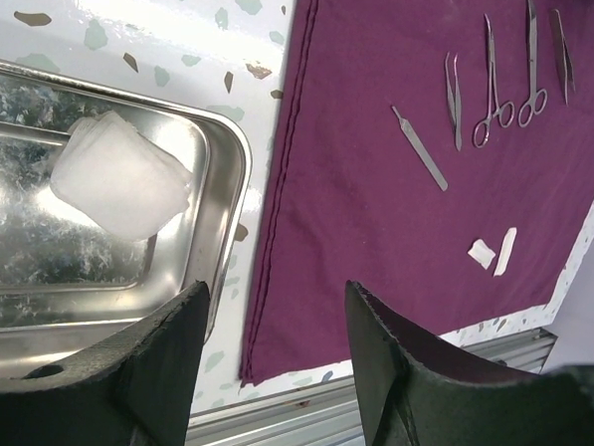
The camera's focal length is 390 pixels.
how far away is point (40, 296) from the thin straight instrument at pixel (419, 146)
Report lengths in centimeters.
31.1
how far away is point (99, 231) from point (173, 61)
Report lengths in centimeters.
10.8
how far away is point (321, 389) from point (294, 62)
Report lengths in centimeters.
33.2
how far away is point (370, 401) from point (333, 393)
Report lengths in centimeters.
36.0
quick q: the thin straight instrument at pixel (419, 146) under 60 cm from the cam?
yes
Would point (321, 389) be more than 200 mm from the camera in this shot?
yes
